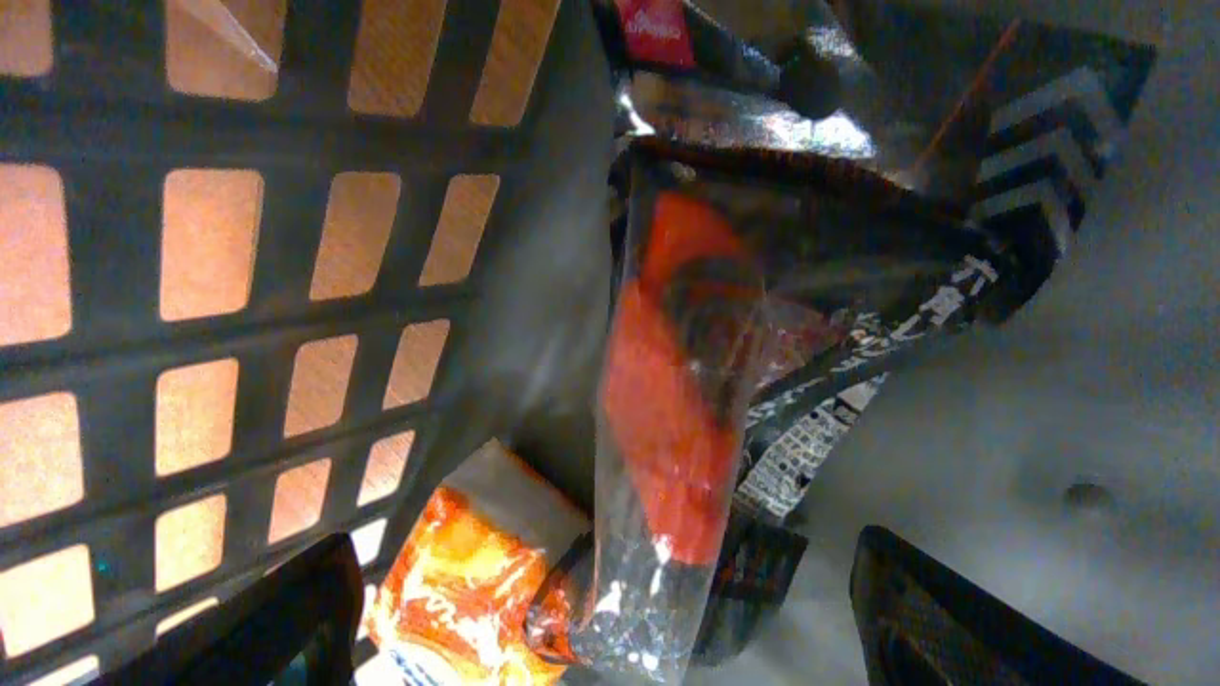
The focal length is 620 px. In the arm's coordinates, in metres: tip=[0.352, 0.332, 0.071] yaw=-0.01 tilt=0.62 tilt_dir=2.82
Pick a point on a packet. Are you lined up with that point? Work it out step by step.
Packet: pixel (498, 526)
Where the gripper would land, going straight down: (632, 539)
Error right in the picture ≈ -0.045 m
Error up in the picture ≈ -0.021 m (as if seen from straight overhead; perspective puts the point's pixel above the landing spot)
Picture right, in the arm's axes = (cos(yaw), sin(yaw)) = (cos(-0.01), sin(-0.01)) = (1.000, -0.010)
Picture up, in the arm's axes = (-sin(yaw), cos(yaw)) = (0.010, 1.000)
Move = error right × picture right + error up × picture up = -0.045 × (1.000, -0.010) + (-0.021) × (0.010, 1.000) = (-0.045, -0.021) m
Target = tip + move = (0.352, 0.332) + (-0.045, -0.021) = (0.307, 0.311) m
Distance to move = √((-0.045)² + (-0.021)²) = 0.050 m
Lined up (within 0.02 m)? 0.050 ≥ 0.02, so no
